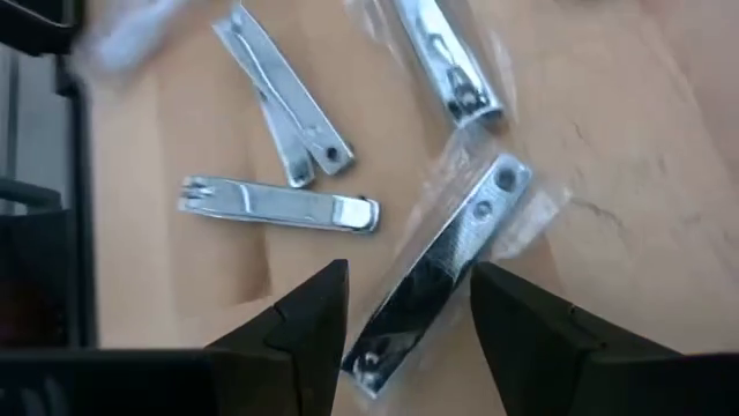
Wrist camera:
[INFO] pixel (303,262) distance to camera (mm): 133
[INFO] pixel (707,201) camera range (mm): 101
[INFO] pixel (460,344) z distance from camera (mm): 115
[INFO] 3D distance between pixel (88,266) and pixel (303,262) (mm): 110
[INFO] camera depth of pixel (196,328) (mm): 143
